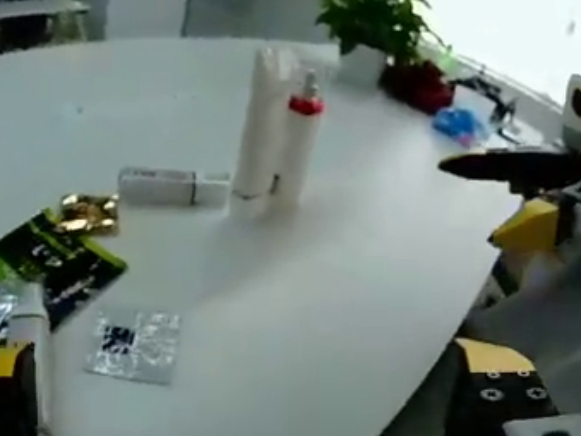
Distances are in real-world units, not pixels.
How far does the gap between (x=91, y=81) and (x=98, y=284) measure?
0.561 metres

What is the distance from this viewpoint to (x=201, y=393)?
22.2cm

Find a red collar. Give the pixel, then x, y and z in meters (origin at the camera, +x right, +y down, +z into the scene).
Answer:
[305,105], at (0.017, -0.110, 0.348)

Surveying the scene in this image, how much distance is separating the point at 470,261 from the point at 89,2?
3.077 metres

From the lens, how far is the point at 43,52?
2.518 feet

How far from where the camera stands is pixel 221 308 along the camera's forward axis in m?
0.287

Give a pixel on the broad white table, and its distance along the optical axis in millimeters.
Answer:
(331, 337), 292 millimeters

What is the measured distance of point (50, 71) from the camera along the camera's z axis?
2.115 feet

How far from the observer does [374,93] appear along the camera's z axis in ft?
3.390

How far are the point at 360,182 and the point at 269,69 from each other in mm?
276

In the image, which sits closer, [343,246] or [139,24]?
[343,246]

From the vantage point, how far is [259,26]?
2769 mm

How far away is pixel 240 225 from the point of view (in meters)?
0.380

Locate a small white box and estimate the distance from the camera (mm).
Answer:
(170, 186), 365 mm

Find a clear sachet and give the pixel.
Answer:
(136, 347)

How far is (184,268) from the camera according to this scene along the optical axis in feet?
1.018

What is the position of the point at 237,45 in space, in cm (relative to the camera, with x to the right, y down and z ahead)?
(-17.5, -61.5, 118.7)

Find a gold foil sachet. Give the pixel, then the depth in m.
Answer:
(86,213), 0.325 m

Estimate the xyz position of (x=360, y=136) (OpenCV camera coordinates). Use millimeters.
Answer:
(139, -155, 685)

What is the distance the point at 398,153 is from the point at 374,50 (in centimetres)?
48.4

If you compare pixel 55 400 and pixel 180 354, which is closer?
pixel 55 400

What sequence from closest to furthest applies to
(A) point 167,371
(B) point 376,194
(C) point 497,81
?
(A) point 167,371 < (B) point 376,194 < (C) point 497,81

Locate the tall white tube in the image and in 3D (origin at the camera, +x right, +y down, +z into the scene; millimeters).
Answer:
(263, 124), at (-23, -84, 318)
